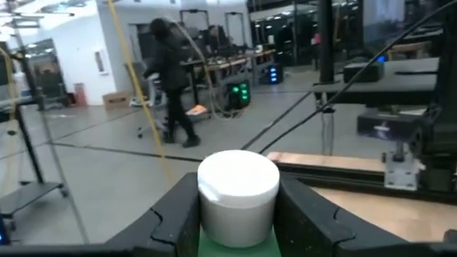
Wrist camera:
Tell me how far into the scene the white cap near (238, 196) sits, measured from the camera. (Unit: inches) 3.2 in.
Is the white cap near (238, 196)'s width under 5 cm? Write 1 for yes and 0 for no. 1
